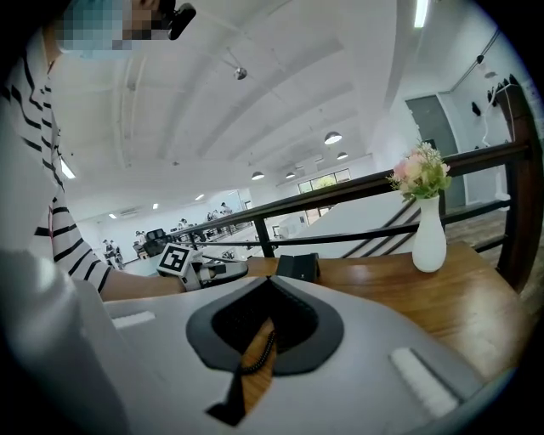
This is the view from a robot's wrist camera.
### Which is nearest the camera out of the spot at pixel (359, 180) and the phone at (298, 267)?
phone at (298, 267)

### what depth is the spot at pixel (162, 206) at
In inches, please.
166.0

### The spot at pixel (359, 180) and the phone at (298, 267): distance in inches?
15.9

